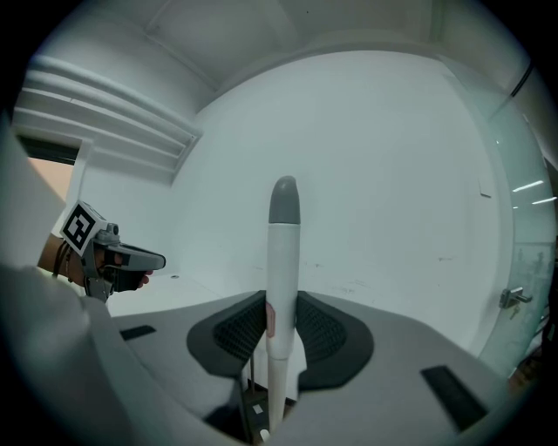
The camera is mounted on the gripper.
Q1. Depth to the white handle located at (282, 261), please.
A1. 0.085 m.

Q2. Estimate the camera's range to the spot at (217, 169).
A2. 0.827 m.

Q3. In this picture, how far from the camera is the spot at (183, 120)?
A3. 0.839 m.

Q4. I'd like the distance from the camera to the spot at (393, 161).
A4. 0.392 m.

